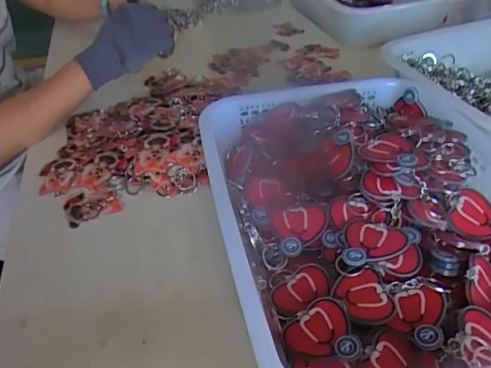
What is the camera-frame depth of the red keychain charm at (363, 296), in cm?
35.9
